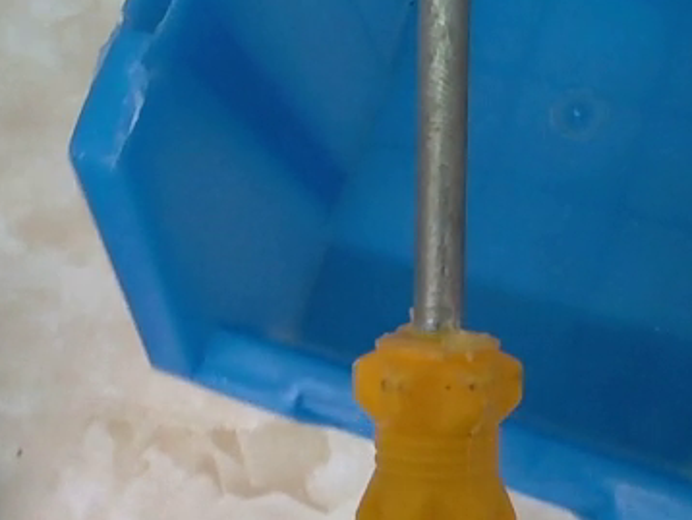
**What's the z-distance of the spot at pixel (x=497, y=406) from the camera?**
7.6 cm

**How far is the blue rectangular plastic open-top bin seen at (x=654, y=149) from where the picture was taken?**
22.8 cm

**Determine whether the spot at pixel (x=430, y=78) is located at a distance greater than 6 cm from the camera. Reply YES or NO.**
YES

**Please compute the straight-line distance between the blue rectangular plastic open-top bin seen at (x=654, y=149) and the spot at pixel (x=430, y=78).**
16.8 cm

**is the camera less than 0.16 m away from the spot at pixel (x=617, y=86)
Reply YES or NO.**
NO

